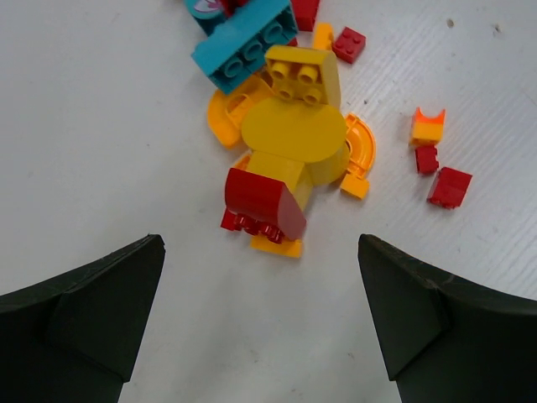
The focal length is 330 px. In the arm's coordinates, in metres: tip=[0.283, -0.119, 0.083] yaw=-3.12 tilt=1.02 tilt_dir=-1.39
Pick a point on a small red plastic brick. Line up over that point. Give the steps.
Small red plastic brick: at (349, 44)
Where the gripper would land: (279, 241)
Gap right in the picture ≈ 0.043 m
Gap up in the picture ≈ 0.127 m
Picture right, in the arm's axes = (cos(yaw), sin(yaw)) = (cos(-3.12), sin(-3.12)) = (-1.000, -0.022)
Picture up, in the arm's axes = (-sin(yaw), cos(yaw)) = (0.022, -1.000)
Move = gap right × picture right + gap up × picture up = 0.043 × (-1.000, -0.022) + 0.127 × (0.022, -1.000) = (-0.040, -0.128) m
Goal = tip + move = (0.283, -0.119) + (-0.040, -0.128) = (0.243, -0.247) m
Distance to move = √((-0.040)² + (-0.128)²) = 0.134 m
Lined up before moving (within 0.02 m)? 0.134 ≥ 0.02, so no
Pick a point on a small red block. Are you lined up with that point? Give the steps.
Small red block: at (428, 164)
Where the gripper would land: (279, 241)
Gap right in the picture ≈ 0.087 m
Gap up in the picture ≈ 0.046 m
Picture right, in the arm's axes = (cos(yaw), sin(yaw)) = (cos(-3.12), sin(-3.12)) = (-1.000, -0.022)
Picture up, in the arm's axes = (-sin(yaw), cos(yaw)) = (0.022, -1.000)
Move = gap right × picture right + gap up × picture up = 0.087 × (-1.000, -0.022) + 0.046 × (0.022, -1.000) = (-0.086, -0.048) m
Goal = tip + move = (0.283, -0.119) + (-0.086, -0.048) = (0.197, -0.167) m
Distance to move = √((-0.086)² + (-0.048)²) = 0.098 m
Lined up (within 0.02 m)? 0.098 ≥ 0.02, so no
